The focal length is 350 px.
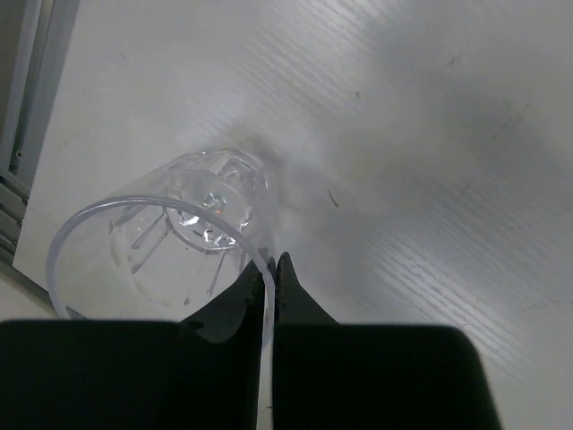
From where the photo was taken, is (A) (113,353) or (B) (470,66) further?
(B) (470,66)

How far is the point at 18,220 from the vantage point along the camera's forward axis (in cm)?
29.0

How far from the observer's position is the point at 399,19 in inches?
6.07

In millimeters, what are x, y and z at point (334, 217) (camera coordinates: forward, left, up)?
(205, -28, 1)

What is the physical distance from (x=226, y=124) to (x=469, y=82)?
124 millimetres

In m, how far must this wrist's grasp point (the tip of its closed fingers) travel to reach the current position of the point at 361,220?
0.073

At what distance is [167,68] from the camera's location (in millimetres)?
193

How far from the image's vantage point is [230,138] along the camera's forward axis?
0.659 feet

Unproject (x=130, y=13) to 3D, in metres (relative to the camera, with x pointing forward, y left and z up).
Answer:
(0.185, 0.083, 0.109)

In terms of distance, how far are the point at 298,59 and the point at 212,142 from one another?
0.068 metres

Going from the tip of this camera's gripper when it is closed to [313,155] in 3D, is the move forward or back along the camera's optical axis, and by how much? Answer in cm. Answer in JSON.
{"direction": "forward", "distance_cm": 4.3}

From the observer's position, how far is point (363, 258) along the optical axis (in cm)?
21.1

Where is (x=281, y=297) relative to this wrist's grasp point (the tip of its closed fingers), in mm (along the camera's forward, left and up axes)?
(-55, -5, -5)

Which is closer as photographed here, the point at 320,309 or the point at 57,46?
the point at 320,309

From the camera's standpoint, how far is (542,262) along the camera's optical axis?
0.183m

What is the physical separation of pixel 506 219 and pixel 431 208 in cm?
3.7

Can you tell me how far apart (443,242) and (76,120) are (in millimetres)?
237

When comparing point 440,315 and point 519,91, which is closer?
point 519,91

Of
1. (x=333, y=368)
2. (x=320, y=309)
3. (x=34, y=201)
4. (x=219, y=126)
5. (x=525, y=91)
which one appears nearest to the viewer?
(x=333, y=368)

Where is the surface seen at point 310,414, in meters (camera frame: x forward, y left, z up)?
(0.029, -0.002, -0.016)

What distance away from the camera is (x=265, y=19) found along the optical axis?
169 mm

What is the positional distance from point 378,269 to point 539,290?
86 millimetres

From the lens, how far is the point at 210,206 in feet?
0.689

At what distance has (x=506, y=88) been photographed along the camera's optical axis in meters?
0.154

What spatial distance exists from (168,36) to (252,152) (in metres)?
0.075

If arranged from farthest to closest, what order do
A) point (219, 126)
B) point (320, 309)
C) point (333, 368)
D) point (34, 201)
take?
1. point (34, 201)
2. point (219, 126)
3. point (320, 309)
4. point (333, 368)

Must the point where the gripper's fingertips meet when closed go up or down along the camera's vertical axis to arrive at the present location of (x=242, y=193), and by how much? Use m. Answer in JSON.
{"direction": "up", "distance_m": 0.031}
